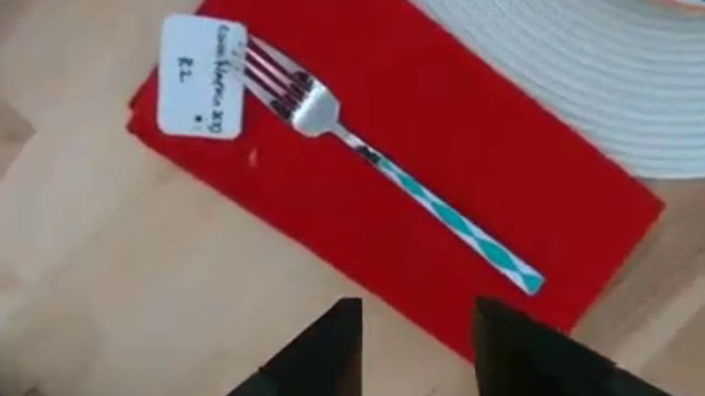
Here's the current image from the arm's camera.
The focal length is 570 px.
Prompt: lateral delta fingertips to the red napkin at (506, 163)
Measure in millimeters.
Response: Right by 55 millimeters.

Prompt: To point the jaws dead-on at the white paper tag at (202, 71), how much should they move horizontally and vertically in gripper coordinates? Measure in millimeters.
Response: Left by 81 millimeters; up by 32 millimeters.

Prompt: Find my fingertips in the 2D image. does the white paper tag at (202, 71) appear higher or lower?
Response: Higher.

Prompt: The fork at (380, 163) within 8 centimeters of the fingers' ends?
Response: No.

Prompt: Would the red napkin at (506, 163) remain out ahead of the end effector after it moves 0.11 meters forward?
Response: Yes.

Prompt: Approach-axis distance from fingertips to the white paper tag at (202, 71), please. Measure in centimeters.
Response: ~15.4 centimeters.

